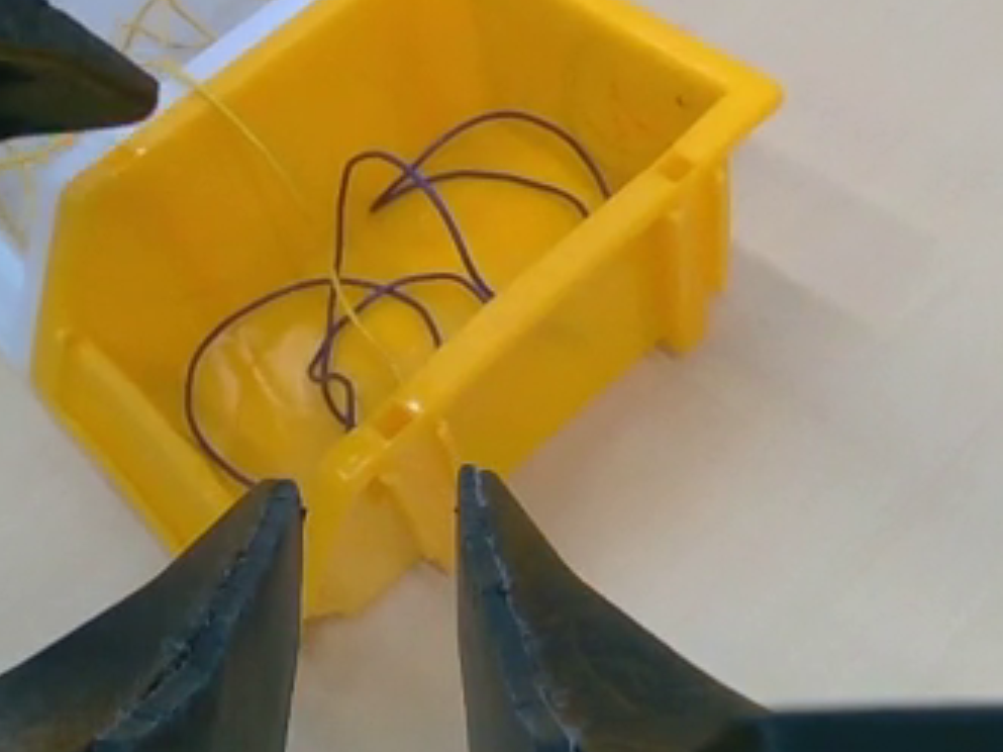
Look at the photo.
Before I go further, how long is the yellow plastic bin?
About 18.2cm
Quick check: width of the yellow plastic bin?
About 12.8cm
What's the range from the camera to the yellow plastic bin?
About 35.1cm
